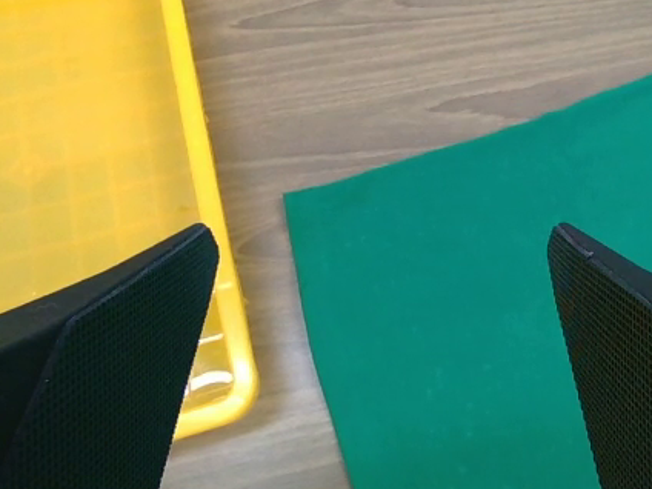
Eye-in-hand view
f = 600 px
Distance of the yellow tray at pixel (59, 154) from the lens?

Roughly 38.8 centimetres.

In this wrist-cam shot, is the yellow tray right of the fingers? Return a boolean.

False

